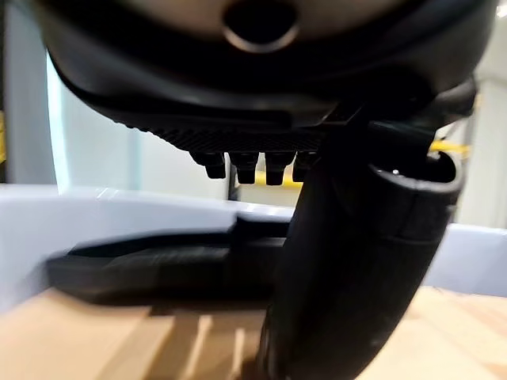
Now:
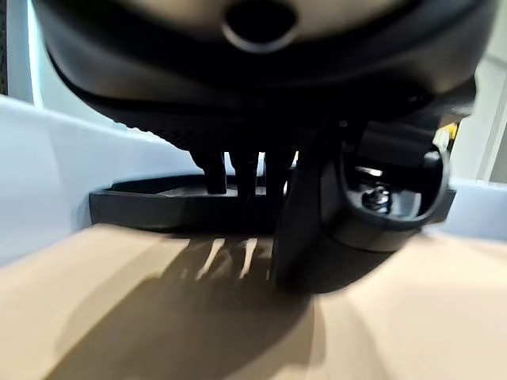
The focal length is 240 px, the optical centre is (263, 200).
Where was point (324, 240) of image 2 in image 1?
on the gripper
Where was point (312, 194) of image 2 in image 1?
on the gripper
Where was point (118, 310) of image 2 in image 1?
out of view
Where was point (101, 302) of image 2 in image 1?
out of view
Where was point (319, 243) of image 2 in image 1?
on the gripper
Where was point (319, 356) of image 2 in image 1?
out of view
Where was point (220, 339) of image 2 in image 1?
out of view
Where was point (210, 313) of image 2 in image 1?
out of view
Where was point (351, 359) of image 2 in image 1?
out of view
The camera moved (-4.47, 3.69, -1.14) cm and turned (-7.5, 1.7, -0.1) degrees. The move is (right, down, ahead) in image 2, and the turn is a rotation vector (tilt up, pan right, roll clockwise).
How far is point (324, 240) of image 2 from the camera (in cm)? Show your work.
Match in image 1: it moves with the camera, so can't triangulate
Depth by eye ≈ 6.4 cm
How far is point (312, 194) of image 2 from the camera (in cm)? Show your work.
Match in image 1: it moves with the camera, so can't triangulate
Depth by eye ≈ 6.7 cm
